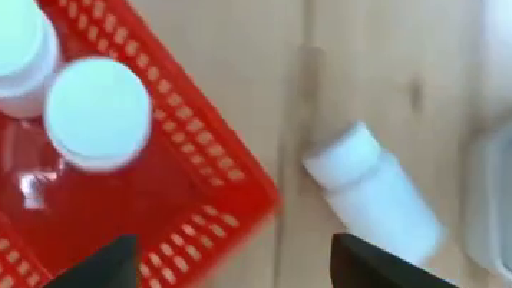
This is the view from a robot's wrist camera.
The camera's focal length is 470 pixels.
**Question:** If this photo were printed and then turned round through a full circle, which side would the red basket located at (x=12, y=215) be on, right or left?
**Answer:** left

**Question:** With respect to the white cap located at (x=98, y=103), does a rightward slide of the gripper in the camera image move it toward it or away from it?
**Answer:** away from it

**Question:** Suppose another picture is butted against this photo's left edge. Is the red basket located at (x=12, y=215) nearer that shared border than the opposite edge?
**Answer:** yes

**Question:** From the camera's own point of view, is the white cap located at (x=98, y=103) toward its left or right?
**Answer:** left

